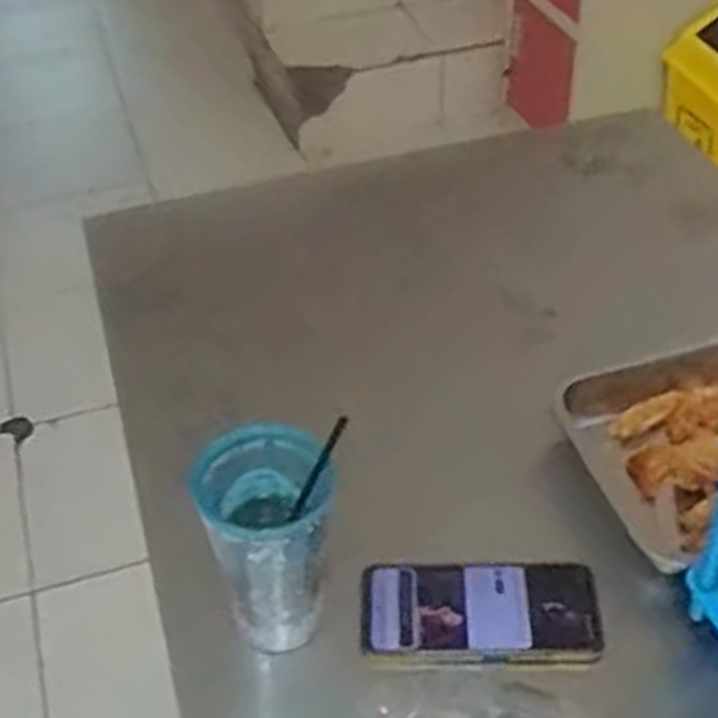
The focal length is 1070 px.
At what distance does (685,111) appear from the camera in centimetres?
241.3

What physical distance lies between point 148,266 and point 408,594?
1.654ft

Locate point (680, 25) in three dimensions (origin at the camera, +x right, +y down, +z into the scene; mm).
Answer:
(710, -736, 2363)

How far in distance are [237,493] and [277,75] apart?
88.12 inches

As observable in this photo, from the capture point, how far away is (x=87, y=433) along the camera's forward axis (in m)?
1.971

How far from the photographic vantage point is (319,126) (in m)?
2.695

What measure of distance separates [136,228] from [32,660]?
88.4cm

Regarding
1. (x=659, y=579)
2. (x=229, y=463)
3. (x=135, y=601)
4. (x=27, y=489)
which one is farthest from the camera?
(x=27, y=489)

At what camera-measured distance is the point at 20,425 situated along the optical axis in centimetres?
199.2

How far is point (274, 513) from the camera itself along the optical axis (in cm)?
73.6

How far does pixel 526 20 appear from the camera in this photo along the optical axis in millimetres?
2685

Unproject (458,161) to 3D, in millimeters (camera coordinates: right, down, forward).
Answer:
(117, -231, 1257)

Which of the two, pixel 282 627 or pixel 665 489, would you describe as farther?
pixel 665 489

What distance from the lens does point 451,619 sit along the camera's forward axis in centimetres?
77.3

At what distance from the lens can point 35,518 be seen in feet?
6.072

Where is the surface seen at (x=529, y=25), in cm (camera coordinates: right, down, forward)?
(42.8, -83.5, 268.2)

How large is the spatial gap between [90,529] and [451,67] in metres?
1.537

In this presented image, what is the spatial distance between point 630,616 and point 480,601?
11.9cm

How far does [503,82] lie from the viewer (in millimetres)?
2765

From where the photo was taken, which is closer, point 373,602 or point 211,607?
point 373,602

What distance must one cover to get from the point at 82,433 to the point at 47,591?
347 mm

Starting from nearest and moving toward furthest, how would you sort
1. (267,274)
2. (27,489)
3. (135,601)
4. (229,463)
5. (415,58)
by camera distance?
(229,463)
(267,274)
(135,601)
(27,489)
(415,58)

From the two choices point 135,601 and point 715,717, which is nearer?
point 715,717
